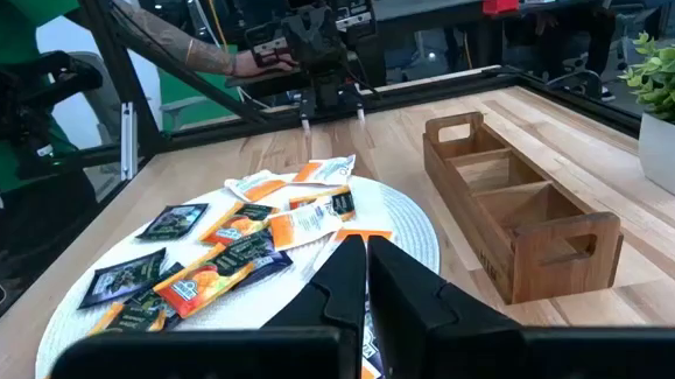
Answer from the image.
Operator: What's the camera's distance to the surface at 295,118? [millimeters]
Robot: 734 mm.
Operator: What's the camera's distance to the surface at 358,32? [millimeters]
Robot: 528 mm.
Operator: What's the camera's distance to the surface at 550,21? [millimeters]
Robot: 2357 mm.
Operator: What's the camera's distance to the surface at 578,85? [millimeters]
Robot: 603 mm.
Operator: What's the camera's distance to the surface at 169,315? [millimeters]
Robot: 314 mm.
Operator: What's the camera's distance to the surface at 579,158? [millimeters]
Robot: 444 mm.
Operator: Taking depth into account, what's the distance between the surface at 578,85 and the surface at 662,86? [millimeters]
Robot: 292 mm.
